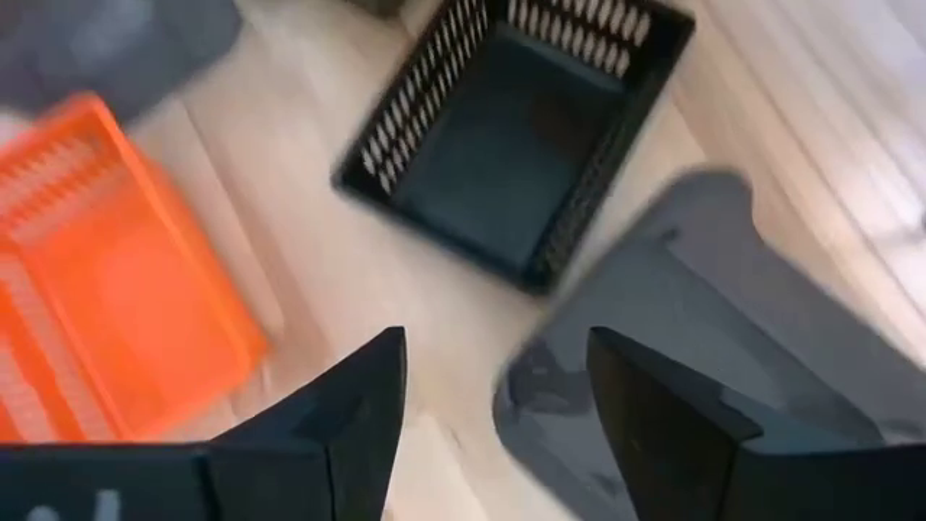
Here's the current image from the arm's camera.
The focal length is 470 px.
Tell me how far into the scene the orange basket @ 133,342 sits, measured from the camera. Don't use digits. Two hundred fifty-six millimetres.
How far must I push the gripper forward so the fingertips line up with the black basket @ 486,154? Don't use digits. One hundred seventy-five millimetres.
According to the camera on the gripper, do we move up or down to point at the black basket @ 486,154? Up.
